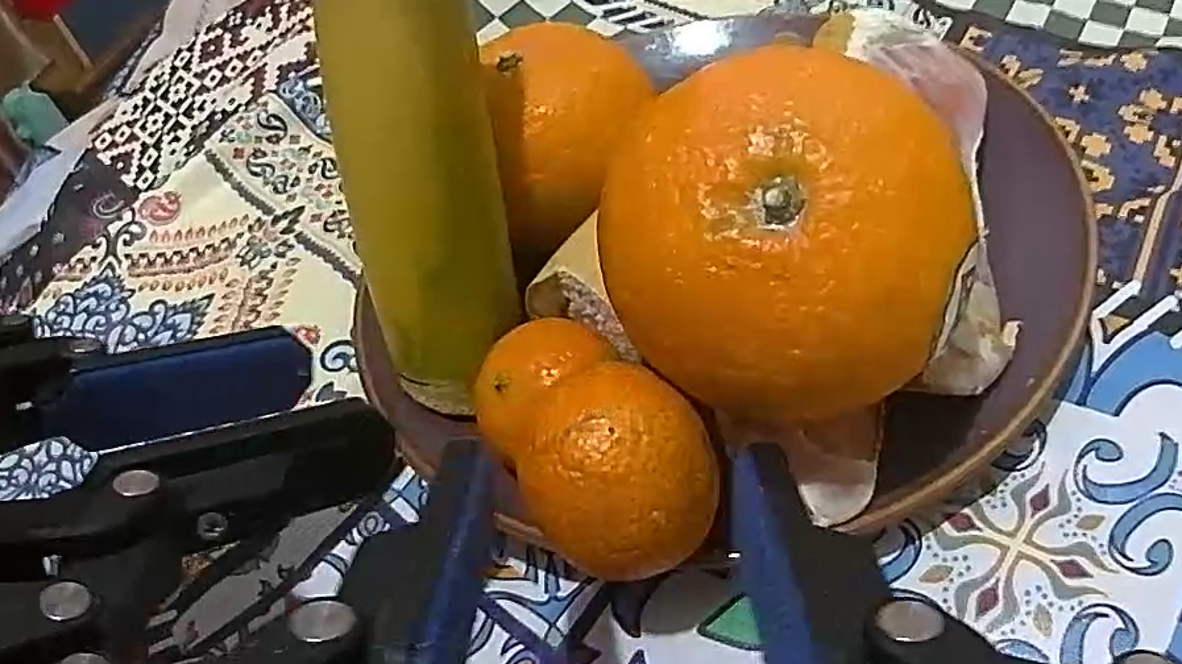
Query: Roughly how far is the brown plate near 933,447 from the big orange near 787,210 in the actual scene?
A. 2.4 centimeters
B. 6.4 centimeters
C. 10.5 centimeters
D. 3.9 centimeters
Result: B
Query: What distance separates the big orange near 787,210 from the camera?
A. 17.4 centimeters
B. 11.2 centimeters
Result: B
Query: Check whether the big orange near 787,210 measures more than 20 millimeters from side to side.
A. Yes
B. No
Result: A
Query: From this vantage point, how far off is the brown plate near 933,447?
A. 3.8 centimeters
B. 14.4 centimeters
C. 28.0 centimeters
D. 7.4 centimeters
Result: B
